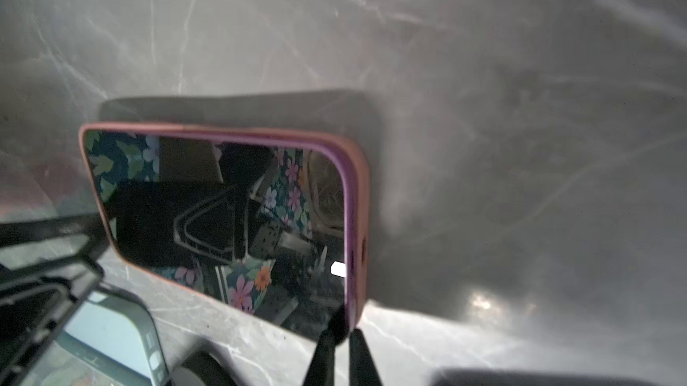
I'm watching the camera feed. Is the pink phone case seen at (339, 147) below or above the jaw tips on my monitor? In the shot, the pink phone case seen at (339, 147) is above the jaw tips.
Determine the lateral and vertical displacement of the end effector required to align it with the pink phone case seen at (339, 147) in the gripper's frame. Move the gripper 0.2 centimetres to the right and 6.1 centimetres up.
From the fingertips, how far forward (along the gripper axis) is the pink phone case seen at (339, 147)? About 1.9 centimetres, forward only.
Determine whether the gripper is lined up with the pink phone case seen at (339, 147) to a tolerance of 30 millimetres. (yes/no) no
